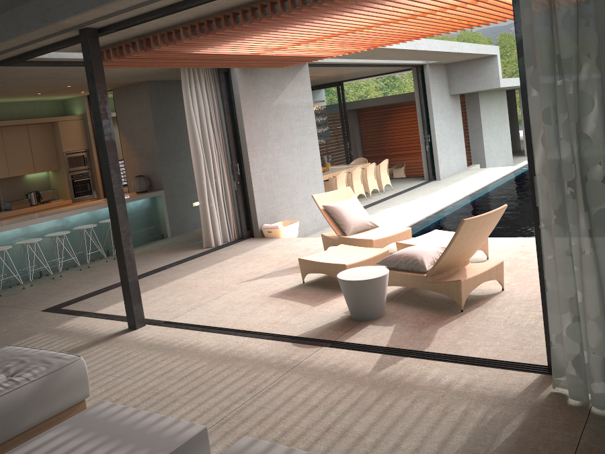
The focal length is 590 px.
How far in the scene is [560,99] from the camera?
10.8 feet

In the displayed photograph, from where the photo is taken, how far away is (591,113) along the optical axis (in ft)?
10.6

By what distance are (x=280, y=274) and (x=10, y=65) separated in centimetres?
403

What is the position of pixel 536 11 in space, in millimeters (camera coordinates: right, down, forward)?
(1267, -1165, 3164)

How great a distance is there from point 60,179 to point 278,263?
616cm

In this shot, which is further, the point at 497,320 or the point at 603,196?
the point at 497,320

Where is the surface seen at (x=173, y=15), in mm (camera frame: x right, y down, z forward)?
(-1205, -1980, 5412)

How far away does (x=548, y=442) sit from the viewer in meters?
3.17

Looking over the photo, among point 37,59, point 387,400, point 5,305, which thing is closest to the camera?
point 387,400

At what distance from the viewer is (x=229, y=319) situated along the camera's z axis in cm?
594

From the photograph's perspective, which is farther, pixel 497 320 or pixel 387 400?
pixel 497 320

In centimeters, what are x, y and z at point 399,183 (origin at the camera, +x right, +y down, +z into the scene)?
(277, -123, 1696)

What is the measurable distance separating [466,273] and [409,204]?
782 cm

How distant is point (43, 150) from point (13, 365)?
27.4 feet

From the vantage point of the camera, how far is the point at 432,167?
16.9 meters

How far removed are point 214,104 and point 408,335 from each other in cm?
609

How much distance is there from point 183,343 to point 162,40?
3.07m

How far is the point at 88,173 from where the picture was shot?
39.8 ft

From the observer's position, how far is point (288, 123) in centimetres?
1077

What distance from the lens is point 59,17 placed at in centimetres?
500

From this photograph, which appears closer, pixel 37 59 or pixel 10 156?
pixel 37 59

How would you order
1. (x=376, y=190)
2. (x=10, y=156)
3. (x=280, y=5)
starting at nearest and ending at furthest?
(x=280, y=5) < (x=10, y=156) < (x=376, y=190)

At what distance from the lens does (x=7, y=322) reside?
6829 mm
